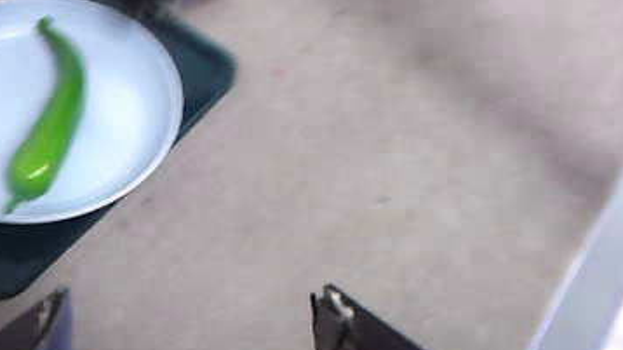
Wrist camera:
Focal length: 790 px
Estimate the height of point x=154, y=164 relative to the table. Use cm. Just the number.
1.8
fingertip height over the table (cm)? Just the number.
33.8
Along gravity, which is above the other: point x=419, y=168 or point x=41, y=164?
point x=41, y=164
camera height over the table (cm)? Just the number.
46.1
